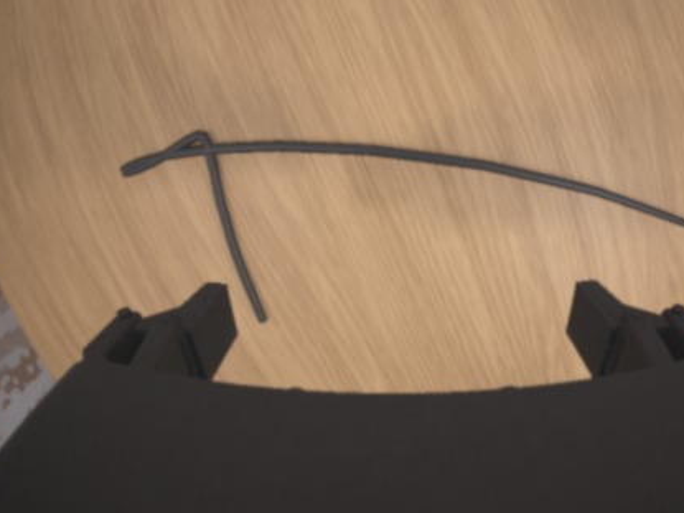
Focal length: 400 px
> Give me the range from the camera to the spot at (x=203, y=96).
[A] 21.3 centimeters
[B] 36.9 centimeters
[A]
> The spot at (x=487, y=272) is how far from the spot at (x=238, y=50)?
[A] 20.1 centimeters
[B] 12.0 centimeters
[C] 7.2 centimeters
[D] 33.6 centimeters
[A]
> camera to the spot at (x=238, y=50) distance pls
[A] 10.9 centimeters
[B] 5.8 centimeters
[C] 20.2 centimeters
[C]
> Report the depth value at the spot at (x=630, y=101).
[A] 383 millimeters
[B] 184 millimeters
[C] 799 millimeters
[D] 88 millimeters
[B]
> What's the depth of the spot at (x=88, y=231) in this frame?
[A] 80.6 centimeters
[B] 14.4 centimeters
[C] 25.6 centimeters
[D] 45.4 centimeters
[C]
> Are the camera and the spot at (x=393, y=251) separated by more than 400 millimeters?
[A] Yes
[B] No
[B]
